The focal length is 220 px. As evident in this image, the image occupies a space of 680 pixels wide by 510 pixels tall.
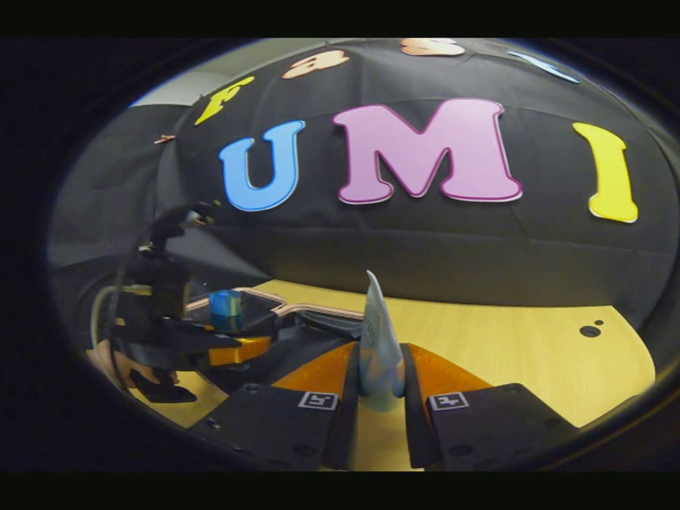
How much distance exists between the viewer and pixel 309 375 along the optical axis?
9.0cm

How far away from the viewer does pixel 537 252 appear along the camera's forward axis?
295 mm

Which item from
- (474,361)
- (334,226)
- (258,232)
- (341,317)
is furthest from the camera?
(258,232)

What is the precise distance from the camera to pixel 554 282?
0.288 metres

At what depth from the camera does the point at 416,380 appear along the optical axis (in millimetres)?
80

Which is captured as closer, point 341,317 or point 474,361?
point 474,361

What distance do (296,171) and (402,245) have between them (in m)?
0.335

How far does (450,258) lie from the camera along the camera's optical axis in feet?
1.349

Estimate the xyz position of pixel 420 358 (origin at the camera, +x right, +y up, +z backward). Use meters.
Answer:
(0.044, -0.068, -0.104)

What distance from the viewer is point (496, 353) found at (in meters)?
0.243

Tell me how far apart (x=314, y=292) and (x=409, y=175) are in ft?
1.531

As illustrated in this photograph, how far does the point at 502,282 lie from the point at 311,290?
54.5 centimetres

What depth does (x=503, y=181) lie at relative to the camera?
0.283 m

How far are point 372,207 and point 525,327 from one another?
0.435 m

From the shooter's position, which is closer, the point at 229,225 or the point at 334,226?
the point at 334,226

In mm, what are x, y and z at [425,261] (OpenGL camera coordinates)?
(186, -15, -445)

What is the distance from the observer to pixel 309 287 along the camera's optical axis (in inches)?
27.58
